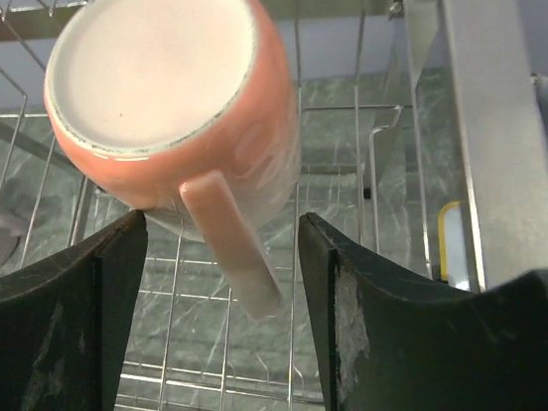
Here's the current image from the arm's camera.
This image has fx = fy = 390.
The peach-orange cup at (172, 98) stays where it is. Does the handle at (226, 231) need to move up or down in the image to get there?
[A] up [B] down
[A]

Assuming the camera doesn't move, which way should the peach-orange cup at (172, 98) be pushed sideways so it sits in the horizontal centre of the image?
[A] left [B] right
[B]

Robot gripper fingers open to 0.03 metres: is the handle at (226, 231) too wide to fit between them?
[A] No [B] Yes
[A]

